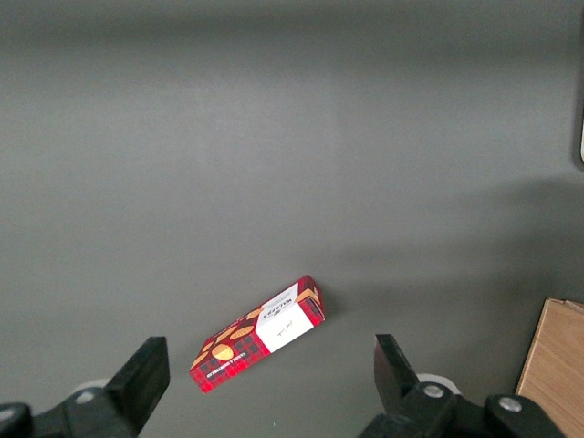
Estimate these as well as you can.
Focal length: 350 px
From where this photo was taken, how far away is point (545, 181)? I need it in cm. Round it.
55 centimetres
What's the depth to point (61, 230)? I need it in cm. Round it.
57 centimetres
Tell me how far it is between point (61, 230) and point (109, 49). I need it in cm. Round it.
29 centimetres
